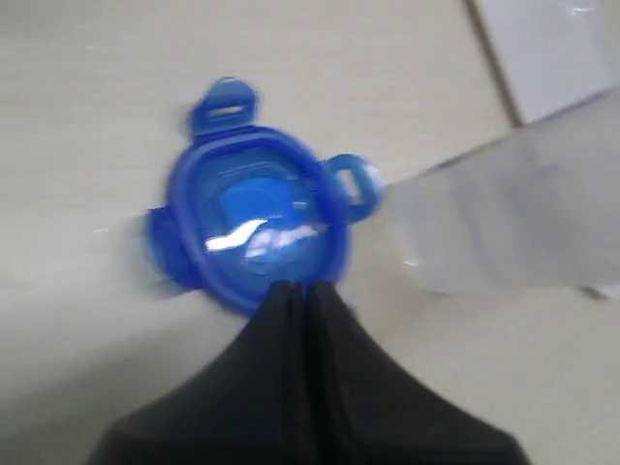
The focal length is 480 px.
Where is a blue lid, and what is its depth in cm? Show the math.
Position in the image: (257, 213)
Opposite edges: (176, 164), (347, 253)
Span in pixels = √((347 - 176)² + (253 - 164)²) = 193 px
Physical span ≈ 8.9 cm
Depth = focal length · physical span / span in pixels = 480 · 8.9 / 193 = 22.1 cm
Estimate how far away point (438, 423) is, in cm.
6.2
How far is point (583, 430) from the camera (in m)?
0.302
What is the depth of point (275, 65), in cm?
24.3
